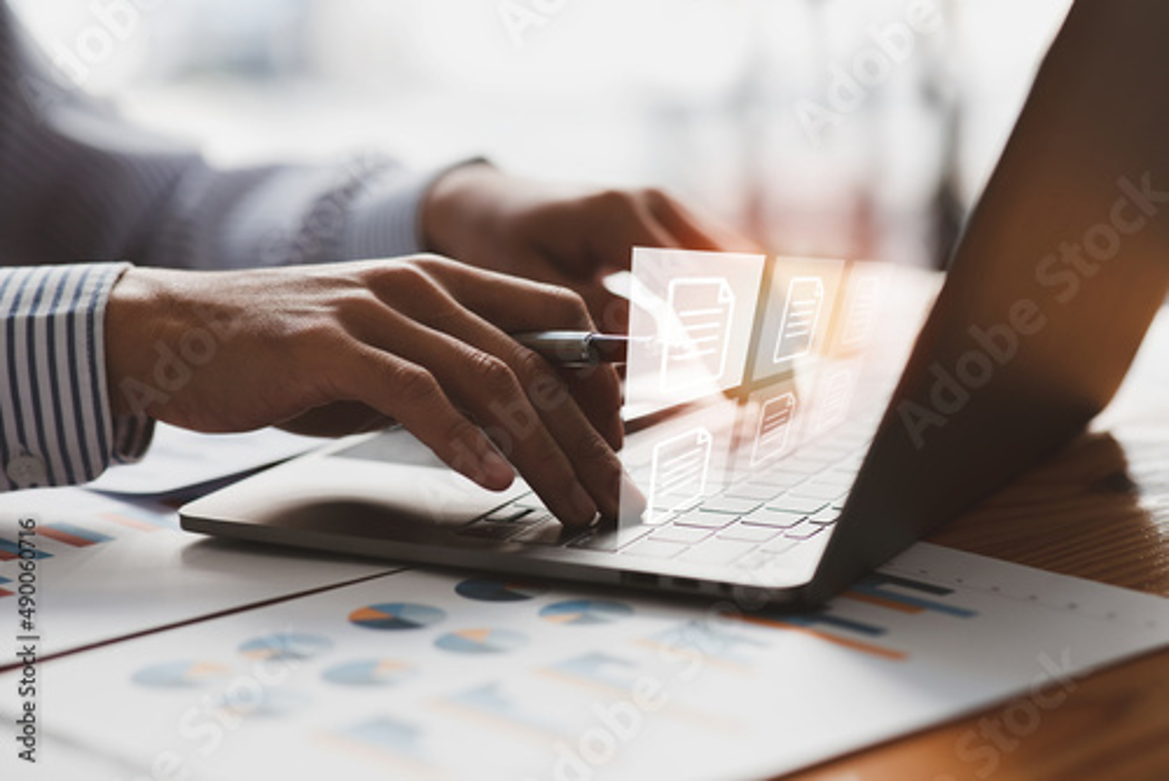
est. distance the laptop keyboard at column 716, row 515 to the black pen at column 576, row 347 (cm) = 8.5
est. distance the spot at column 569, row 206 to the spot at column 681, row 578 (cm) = 37.0
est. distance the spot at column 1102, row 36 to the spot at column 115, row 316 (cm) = 37.9
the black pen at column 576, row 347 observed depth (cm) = 66.4
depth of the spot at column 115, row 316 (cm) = 68.8
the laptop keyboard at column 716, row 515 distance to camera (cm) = 63.4
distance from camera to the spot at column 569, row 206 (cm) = 90.3
